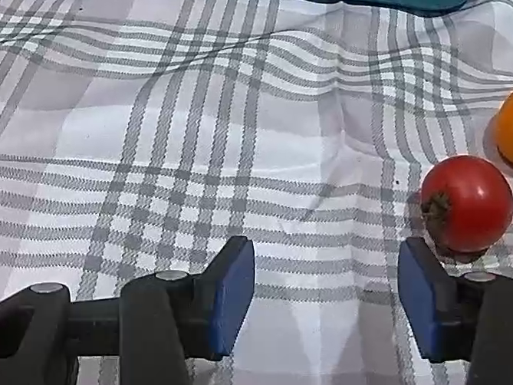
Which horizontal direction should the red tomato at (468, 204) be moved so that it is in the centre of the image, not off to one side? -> left
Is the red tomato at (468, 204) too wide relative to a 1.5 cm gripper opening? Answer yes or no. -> Yes.
